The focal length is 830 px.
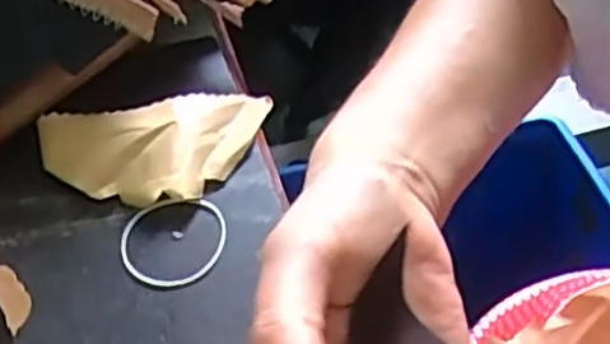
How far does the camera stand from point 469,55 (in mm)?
353

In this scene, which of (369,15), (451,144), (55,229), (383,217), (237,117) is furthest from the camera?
(369,15)

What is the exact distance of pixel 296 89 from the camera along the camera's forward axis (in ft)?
4.78

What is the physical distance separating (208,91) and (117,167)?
0.08 m

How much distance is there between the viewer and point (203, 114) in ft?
1.55

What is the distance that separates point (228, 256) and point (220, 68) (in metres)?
0.14

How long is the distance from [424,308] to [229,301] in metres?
0.15

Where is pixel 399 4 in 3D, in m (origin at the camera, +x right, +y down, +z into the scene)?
(0.167, -0.297, 1.487)

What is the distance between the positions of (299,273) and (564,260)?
0.69 metres

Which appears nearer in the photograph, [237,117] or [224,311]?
[224,311]

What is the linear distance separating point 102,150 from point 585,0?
25.2cm

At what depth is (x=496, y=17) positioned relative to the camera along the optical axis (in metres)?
0.37

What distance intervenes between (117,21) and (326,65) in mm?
1074

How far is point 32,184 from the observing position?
0.45 m

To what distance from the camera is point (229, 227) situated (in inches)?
17.04

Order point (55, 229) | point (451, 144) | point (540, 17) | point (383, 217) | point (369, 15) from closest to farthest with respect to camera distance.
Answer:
point (383, 217), point (451, 144), point (540, 17), point (55, 229), point (369, 15)

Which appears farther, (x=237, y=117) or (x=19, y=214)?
(x=237, y=117)

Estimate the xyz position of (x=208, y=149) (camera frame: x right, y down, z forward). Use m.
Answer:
(-0.053, -0.012, 0.458)

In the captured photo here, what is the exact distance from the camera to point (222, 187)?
448 millimetres

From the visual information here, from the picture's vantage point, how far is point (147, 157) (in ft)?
1.46

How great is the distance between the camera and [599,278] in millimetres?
544

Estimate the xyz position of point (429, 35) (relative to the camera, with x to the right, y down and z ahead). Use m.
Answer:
(0.055, -0.060, 0.370)

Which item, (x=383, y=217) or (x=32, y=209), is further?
(x=32, y=209)
